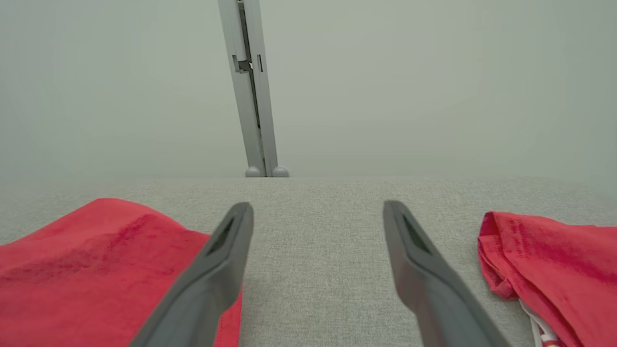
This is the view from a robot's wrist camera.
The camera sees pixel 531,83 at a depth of 27.2 inches.
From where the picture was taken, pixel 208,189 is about 18.4 inches away.
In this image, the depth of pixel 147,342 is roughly 2.4 inches.
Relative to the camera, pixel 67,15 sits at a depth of 27.8 inches.
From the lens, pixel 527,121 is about 28.6 inches away.
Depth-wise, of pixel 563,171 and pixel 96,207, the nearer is pixel 96,207.
